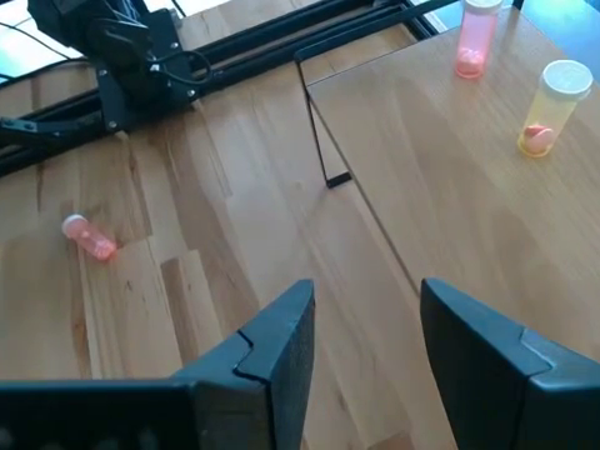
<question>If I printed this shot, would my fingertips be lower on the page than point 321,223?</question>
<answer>Yes.</answer>
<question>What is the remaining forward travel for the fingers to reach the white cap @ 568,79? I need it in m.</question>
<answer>0.148 m or so.</answer>
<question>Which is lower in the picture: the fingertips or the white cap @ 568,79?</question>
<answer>In the picture, the fingertips appear lower than the white cap @ 568,79.</answer>
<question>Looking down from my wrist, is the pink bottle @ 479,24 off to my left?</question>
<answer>no</answer>
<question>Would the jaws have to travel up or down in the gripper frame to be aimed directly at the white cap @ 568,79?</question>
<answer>Go up.</answer>
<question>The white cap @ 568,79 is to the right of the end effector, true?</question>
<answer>yes</answer>
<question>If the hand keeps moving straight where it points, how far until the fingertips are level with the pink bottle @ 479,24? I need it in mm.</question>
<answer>Close to 218 mm.</answer>
